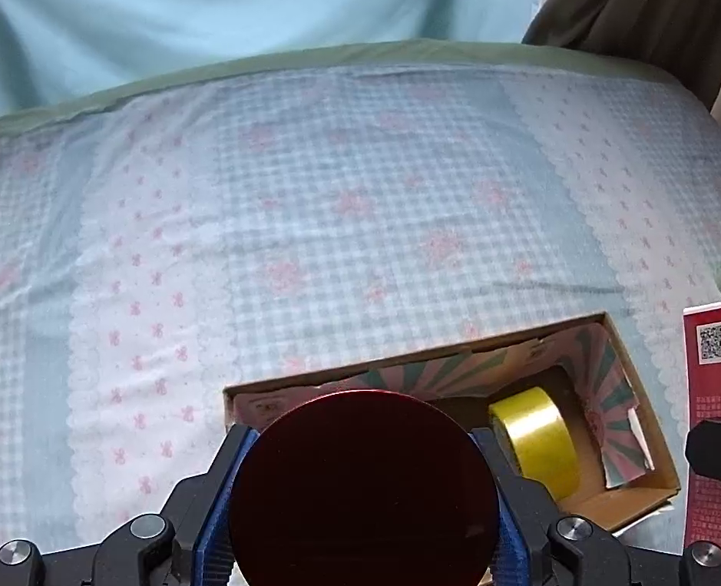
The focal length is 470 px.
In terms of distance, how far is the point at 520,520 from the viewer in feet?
0.252

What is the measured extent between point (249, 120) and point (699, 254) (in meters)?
0.641

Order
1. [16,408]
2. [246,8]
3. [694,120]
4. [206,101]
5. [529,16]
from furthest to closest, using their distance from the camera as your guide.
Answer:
1. [529,16]
2. [246,8]
3. [694,120]
4. [206,101]
5. [16,408]

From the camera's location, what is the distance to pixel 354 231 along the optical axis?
50.6cm

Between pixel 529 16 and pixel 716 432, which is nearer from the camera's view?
pixel 716 432

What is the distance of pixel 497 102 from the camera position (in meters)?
0.641

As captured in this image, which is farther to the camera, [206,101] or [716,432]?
[206,101]

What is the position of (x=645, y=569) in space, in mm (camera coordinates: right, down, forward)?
(50, 48, 61)

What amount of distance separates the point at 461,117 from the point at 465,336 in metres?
0.334

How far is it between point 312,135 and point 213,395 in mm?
347

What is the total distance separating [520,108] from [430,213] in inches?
10.62

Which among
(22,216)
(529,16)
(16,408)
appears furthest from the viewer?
(529,16)

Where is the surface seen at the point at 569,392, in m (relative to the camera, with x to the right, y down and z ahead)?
(0.204, 0.095, 0.421)

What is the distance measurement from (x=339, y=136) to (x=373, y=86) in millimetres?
122

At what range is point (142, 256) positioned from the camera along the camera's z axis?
18.80 inches

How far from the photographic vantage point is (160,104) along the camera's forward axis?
0.599m

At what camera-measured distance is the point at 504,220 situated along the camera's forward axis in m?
0.526

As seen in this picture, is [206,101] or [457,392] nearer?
[457,392]

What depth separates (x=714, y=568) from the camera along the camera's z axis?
52 millimetres

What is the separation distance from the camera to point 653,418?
0.314m

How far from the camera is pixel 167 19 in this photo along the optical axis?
0.759 metres

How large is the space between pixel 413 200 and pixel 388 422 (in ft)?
1.538

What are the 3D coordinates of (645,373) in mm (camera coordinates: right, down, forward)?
(310, 84, 442)
